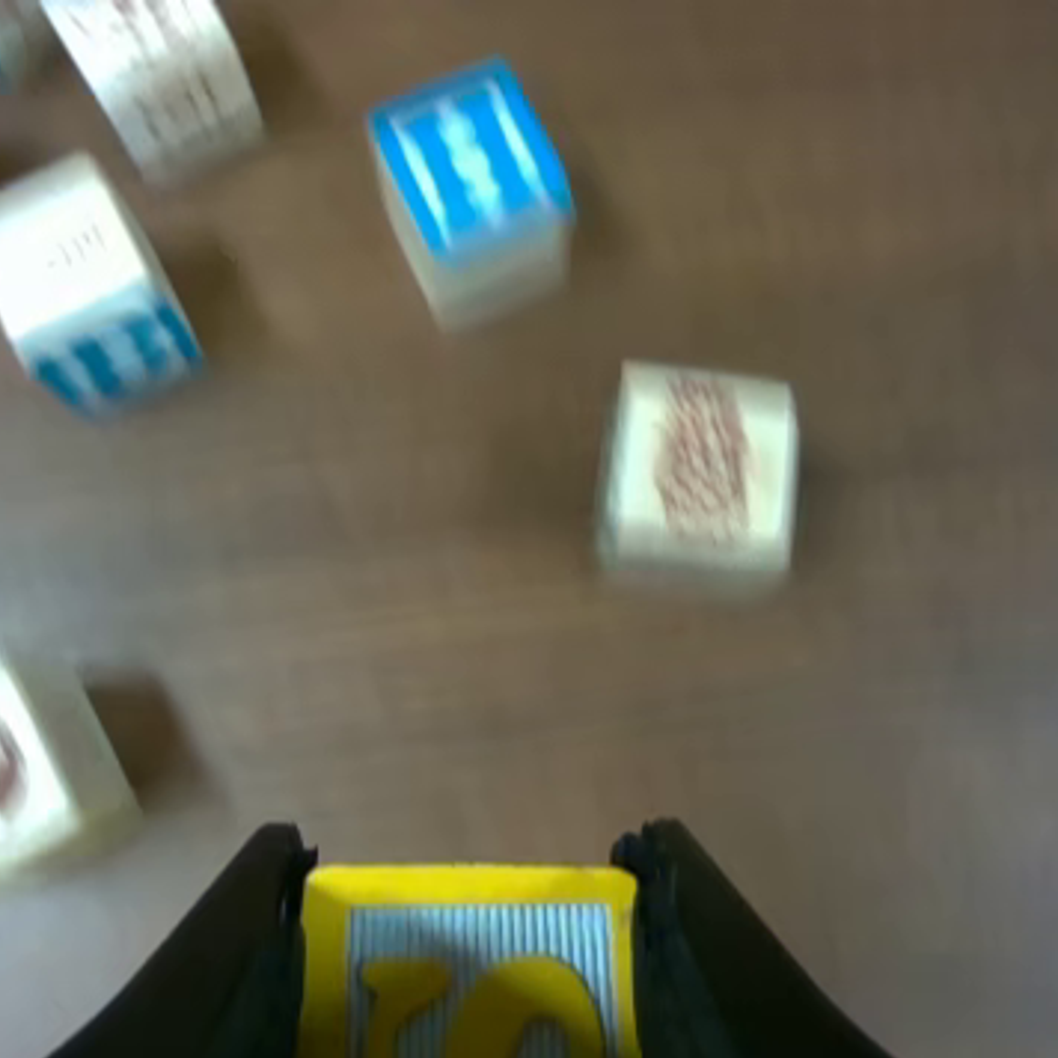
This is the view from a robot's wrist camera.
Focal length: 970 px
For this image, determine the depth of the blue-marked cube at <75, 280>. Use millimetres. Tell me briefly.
The depth of the blue-marked cube at <75, 280> is 180 mm.
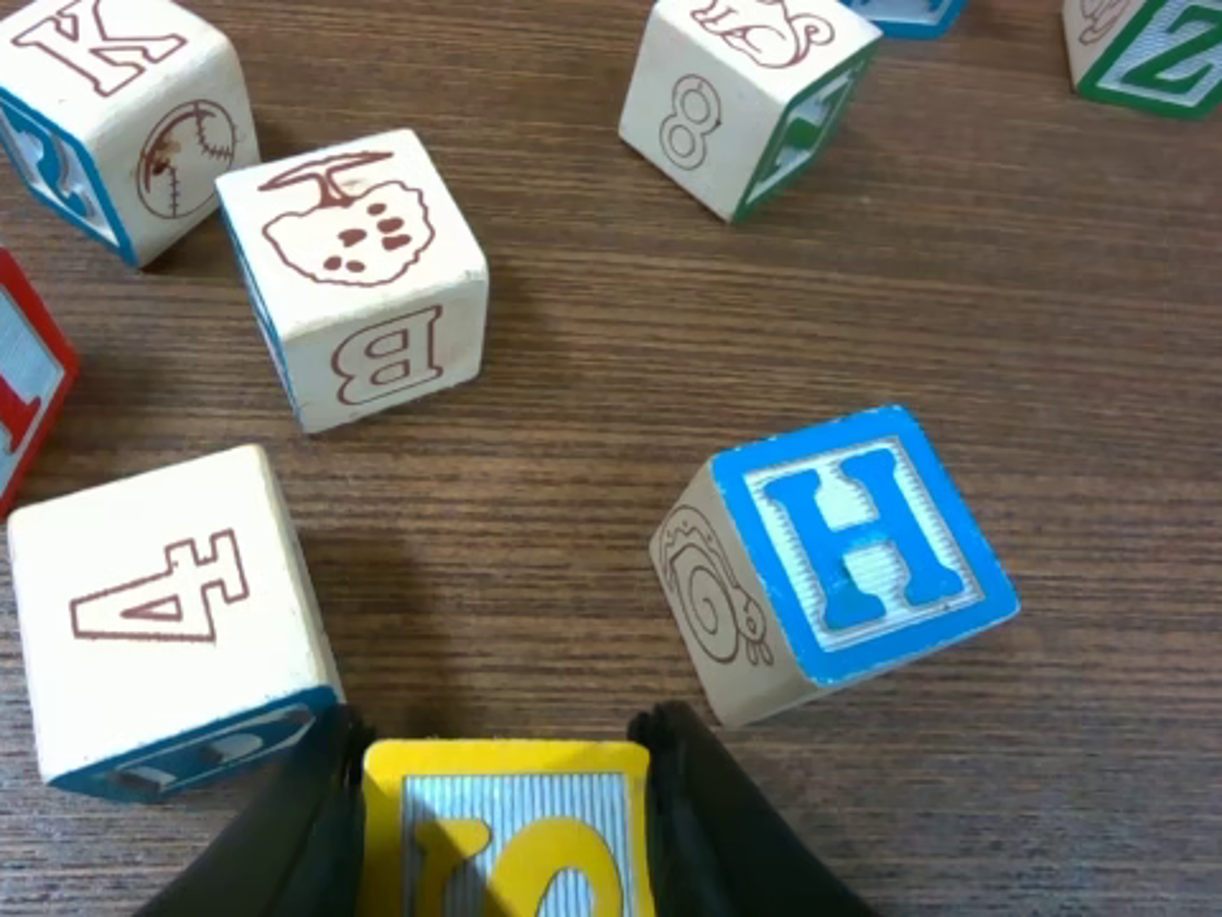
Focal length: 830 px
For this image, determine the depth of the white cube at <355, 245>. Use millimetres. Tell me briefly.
The depth of the white cube at <355, 245> is 112 mm.
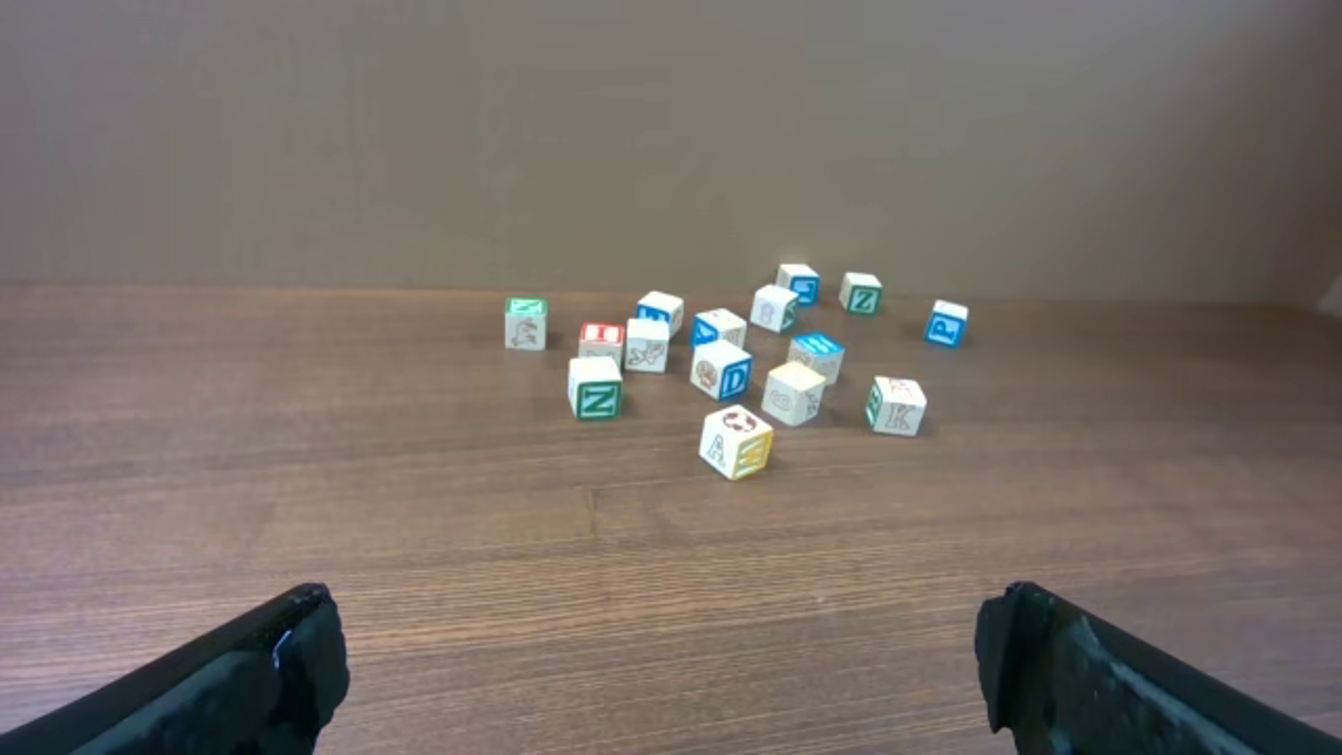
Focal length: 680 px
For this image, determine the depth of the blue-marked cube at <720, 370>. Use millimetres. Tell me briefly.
The depth of the blue-marked cube at <720, 370> is 473 mm.
